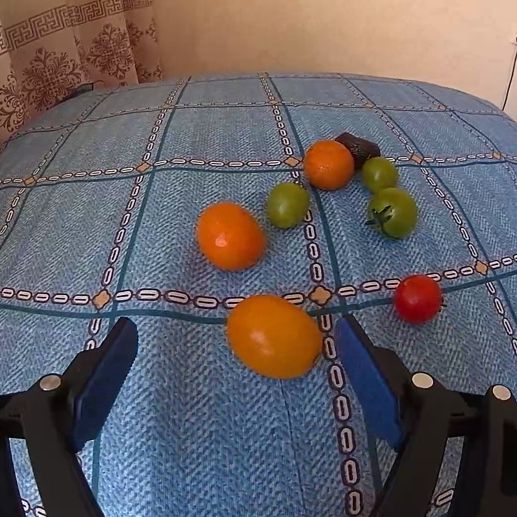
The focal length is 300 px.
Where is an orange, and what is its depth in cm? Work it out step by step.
Pixel: (273, 337)
Opposite edges: (252, 370), (292, 304)
Size in the image = √((292 - 252)² + (370 - 304)²) = 77 px
Actual size ≈ 3.3 cm
Distance from the camera = focal length · actual size / size in the image = 300 · 3.3 / 77 = 12.9 cm
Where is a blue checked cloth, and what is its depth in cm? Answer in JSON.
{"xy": [75, 230], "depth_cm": 20.3}
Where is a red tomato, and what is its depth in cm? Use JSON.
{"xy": [418, 295], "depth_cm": 13.5}
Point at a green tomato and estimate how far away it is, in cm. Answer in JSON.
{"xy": [391, 208], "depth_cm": 17.1}
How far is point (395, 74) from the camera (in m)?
0.927
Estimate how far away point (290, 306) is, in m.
0.127
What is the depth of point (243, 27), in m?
0.868
